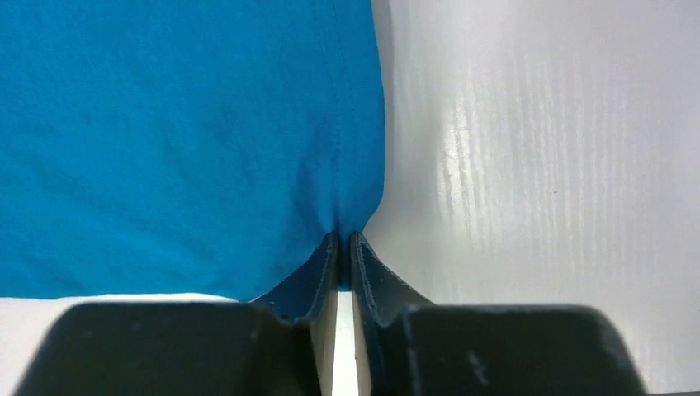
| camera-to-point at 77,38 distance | 13.7 centimeters. |
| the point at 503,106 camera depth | 12.7 centimeters. |
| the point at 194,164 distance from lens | 14.9 centimeters. |
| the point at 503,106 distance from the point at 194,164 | 12.4 centimeters. |
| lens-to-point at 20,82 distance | 14.6 centimeters. |
